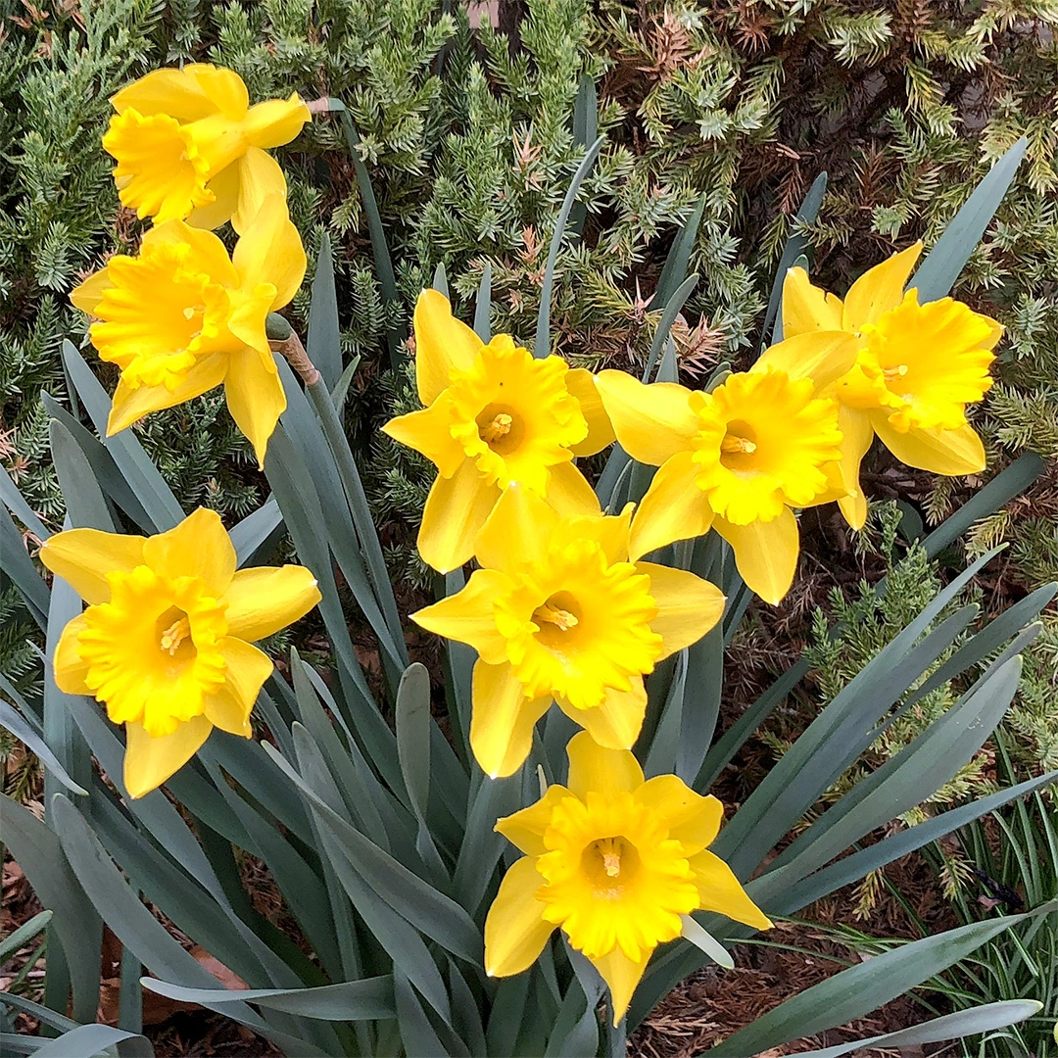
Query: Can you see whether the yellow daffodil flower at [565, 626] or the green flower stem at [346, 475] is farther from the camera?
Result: the green flower stem
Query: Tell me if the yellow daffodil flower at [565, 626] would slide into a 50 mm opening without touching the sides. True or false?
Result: false
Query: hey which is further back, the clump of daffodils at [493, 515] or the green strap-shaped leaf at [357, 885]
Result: the green strap-shaped leaf
